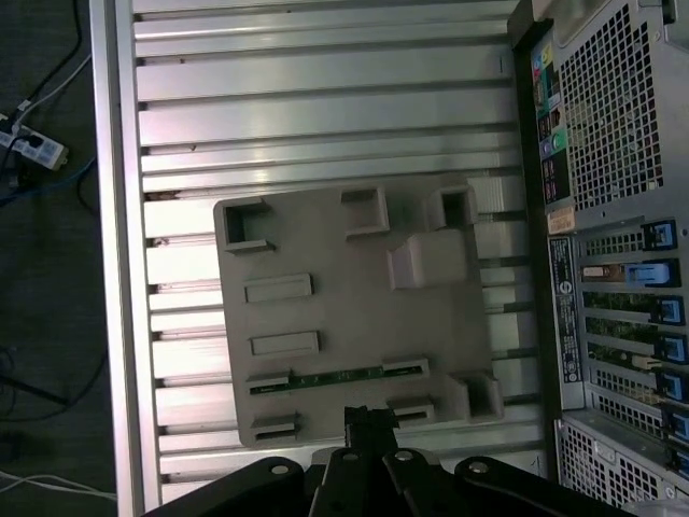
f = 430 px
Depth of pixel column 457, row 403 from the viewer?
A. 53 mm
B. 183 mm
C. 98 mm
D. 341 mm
D. 341 mm

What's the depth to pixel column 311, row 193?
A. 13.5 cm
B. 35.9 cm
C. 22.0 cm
B. 35.9 cm

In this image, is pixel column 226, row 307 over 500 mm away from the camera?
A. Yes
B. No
B. No

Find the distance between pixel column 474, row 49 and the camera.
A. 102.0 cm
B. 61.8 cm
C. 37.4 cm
C. 37.4 cm

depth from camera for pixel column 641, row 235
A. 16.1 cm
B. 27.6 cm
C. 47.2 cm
B. 27.6 cm

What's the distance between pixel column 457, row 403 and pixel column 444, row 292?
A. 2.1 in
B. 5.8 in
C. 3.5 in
C. 3.5 in

